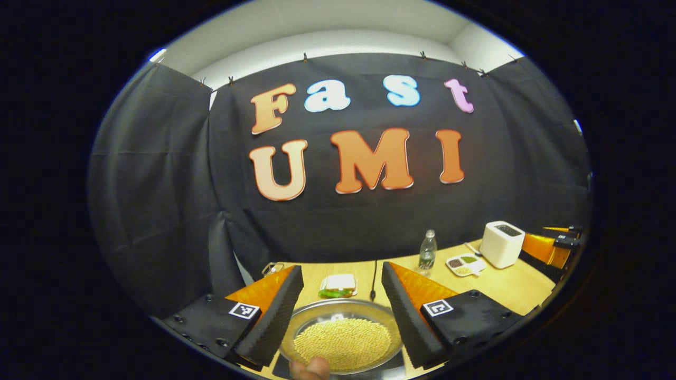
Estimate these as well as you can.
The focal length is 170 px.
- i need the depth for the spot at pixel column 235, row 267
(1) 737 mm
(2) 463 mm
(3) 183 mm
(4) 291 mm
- 1
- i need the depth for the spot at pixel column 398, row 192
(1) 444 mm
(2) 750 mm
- 2
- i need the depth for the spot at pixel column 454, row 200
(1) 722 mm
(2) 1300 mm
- 1
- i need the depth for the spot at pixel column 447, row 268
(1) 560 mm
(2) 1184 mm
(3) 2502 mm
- 1
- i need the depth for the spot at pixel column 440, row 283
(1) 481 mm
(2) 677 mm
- 1
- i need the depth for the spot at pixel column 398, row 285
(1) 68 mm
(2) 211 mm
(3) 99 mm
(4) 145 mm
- 3
